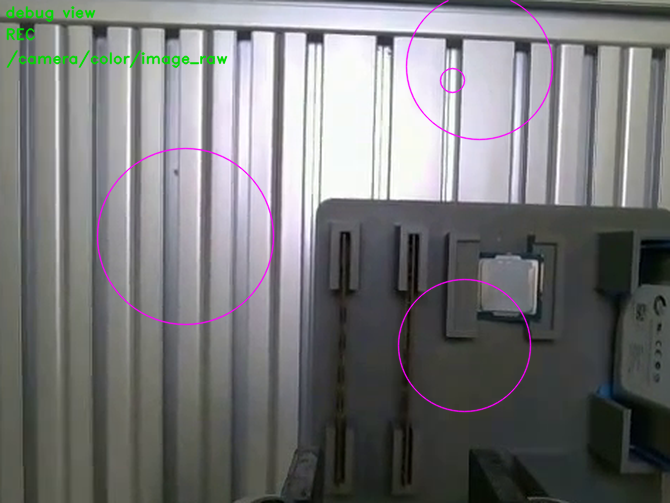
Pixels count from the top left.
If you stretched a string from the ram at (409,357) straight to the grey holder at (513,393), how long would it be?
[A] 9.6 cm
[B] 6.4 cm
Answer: [B] 6.4 cm
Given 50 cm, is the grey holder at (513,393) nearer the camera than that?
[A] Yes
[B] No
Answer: [A] Yes
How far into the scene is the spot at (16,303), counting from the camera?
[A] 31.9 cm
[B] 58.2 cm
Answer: [A] 31.9 cm
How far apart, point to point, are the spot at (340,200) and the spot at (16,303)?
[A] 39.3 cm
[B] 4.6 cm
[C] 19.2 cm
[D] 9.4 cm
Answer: [C] 19.2 cm
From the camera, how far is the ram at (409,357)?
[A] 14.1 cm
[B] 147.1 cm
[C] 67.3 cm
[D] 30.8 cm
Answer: [D] 30.8 cm
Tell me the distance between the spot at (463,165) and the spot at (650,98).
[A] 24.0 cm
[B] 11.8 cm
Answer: [B] 11.8 cm
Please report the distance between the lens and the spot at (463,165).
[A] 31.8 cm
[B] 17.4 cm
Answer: [A] 31.8 cm
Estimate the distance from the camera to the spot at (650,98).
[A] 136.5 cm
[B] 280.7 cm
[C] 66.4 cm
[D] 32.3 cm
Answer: [D] 32.3 cm
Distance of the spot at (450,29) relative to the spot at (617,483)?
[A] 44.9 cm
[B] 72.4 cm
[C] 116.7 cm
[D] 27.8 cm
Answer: [D] 27.8 cm
